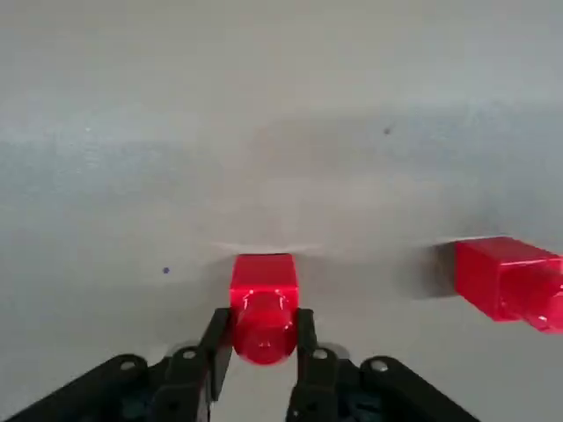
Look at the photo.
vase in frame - no
the point at (x=19, y=259) z-depth - 17.9 centimetres
the point at (x=237, y=228) camera distance - 17.9 centimetres
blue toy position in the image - no blue toy in view
farther-by the point at (x=57, y=150) vs the small red plastic block seen at (x=263, y=295) - 2.2 centimetres
